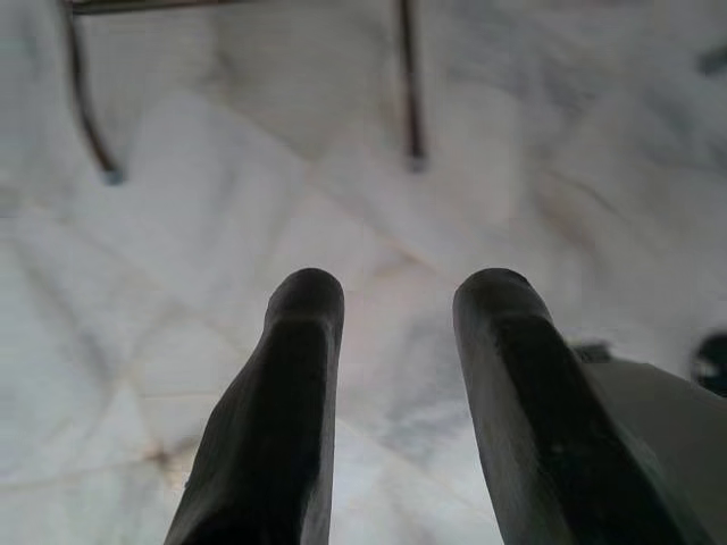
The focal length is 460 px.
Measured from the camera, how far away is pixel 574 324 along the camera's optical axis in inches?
23.78

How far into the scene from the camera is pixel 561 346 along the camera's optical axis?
7.1cm

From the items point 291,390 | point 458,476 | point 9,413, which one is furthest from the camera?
point 9,413

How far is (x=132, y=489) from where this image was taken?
676 mm

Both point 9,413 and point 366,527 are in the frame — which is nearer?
point 366,527

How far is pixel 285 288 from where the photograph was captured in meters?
0.09

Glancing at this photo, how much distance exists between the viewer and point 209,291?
2.170 ft

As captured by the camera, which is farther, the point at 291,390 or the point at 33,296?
the point at 33,296

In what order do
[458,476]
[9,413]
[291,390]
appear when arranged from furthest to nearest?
[9,413], [458,476], [291,390]

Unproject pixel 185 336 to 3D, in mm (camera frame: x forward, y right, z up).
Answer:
(664, -264, -99)

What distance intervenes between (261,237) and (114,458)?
39.9 centimetres

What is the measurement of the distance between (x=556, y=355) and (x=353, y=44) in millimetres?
723

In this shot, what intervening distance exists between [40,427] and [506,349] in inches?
33.53

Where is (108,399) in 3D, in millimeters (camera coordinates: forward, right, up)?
(683, -388, -196)

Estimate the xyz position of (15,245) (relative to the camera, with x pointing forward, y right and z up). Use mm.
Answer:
(746, -576, 36)

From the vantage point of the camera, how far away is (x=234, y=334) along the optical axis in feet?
2.14

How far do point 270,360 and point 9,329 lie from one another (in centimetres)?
86.3

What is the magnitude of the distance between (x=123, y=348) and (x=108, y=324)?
0.145 feet

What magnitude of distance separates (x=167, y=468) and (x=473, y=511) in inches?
17.19

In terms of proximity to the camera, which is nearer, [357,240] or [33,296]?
[357,240]

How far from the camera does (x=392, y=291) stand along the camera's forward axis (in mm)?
626

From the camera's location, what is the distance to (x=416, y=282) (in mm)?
623

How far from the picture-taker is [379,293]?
2.057ft
